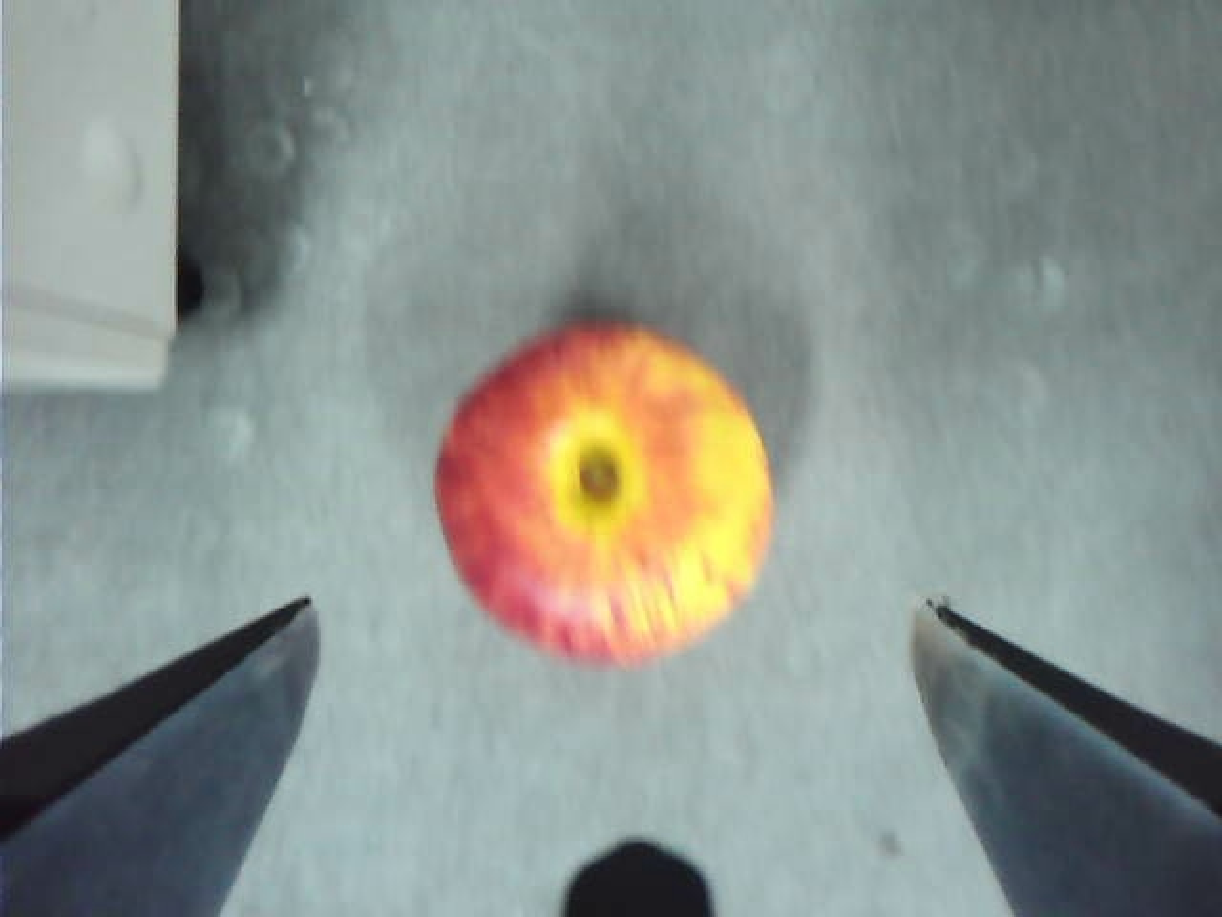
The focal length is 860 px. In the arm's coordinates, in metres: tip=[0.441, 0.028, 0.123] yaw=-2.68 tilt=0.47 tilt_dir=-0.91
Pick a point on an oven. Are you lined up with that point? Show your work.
Oven: at (84, 190)
Where the gripper would land: (644, 599)
Error right in the picture ≈ -0.114 m
Error up in the picture ≈ 0.082 m
Picture right, in the arm's axes = (cos(yaw), sin(yaw)) = (cos(-2.68), sin(-2.68)) = (-0.895, -0.445)
Picture up, in the arm's axes = (-sin(yaw), cos(yaw)) = (0.445, -0.895)
Move = error right × picture right + error up × picture up = -0.114 × (-0.895, -0.445) + 0.082 × (0.445, -0.895) = (0.139, -0.023) m
Goal = tip + move = (0.441, 0.028) + (0.139, -0.023) = (0.580, 0.005) m
Distance to move = √(0.139² + (-0.023)²) = 0.141 m
Lined up (within 0.02 m)? 0.141 ≥ 0.02, so no
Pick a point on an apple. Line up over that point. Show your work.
Apple: at (604, 493)
Where the gripper would land: (644, 599)
Error right in the picture ≈ -0.008 m
Error up in the picture ≈ 0.022 m
Picture right, in the arm's axes = (cos(yaw), sin(yaw)) = (cos(-2.68), sin(-2.68)) = (-0.895, -0.445)
Picture up, in the arm's axes = (-sin(yaw), cos(yaw)) = (0.445, -0.895)
Move = error right × picture right + error up × picture up = -0.008 × (-0.895, -0.445) + 0.022 × (0.445, -0.895) = (0.017, -0.016) m
Goal = tip + move = (0.441, 0.028) + (0.017, -0.016) = (0.458, 0.012) m
Distance to move = √(0.017² + (-0.016)²) = 0.023 m
Lined up before moving (within 0.02 m)? 0.023 ≥ 0.02, so no
